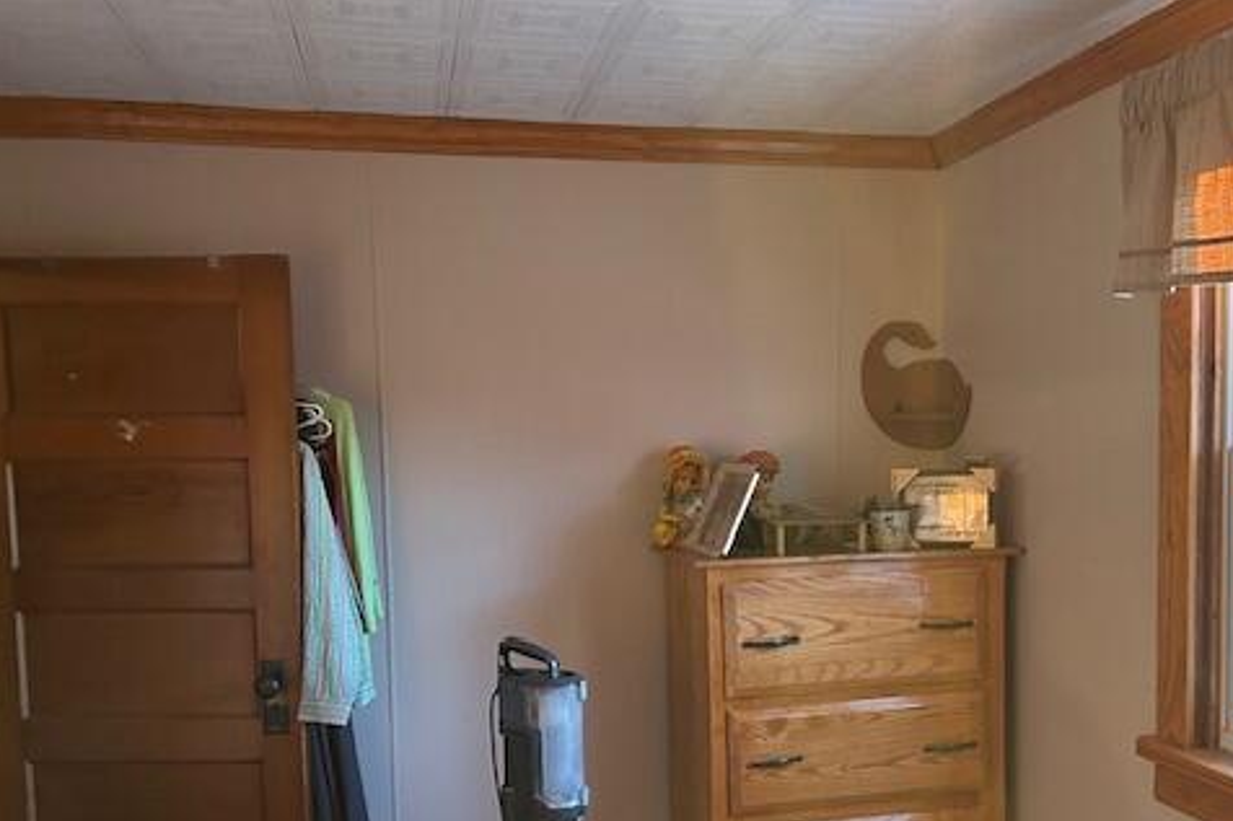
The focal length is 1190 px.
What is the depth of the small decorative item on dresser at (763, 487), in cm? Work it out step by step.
Opposite edges: (751, 450), (766, 513)
True span ≈ 16.4 cm
Span in pixels = √((766 − 751)² + (513 − 450)²) = 65 px
Depth = focal length × true span ÷ span in pixels = 1190 × 16.4 ÷ 65 = 300.2 cm
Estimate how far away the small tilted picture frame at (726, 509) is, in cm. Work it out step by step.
Opposite edges: (742, 463), (701, 555)
True span ≈ 24.0 cm
Span in pixels = √((742 − 701)² + (555 − 463)²) = 101 px
Depth = focal length × true span ÷ span in pixels = 1190 × 24.0 ÷ 101 = 282.8 cm
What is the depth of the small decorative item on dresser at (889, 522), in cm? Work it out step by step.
Opposite edges: (889, 498), (889, 552)
True span ≈ 13.0 cm
Span in pixels = 552 − 498 = 54 px
Depth = focal length × true span ÷ span in pixels = 1190 × 13.0 ÷ 54 = 286.5 cm
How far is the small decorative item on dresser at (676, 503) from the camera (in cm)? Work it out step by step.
Opposite edges: (688, 445), (670, 548)
True span ≈ 26.8 cm
Span in pixels = √((688 − 670)² + (548 − 445)²) = 105 px
Depth = focal length × true span ÷ span in pixels = 1190 × 26.8 ÷ 105 = 303.7 cm
